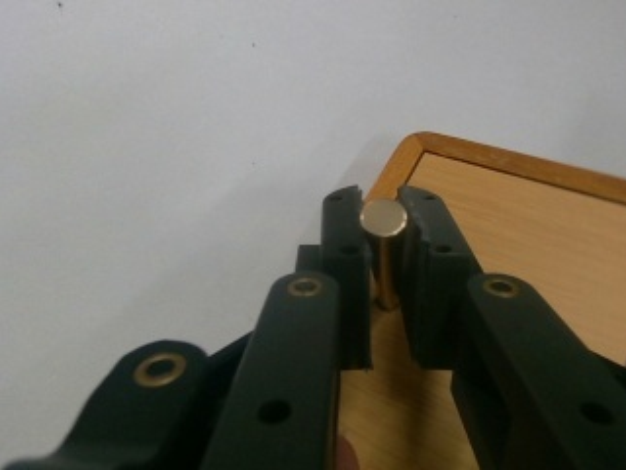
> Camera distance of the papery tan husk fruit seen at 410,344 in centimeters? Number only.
papery tan husk fruit not found
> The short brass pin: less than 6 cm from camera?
nope
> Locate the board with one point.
562,265
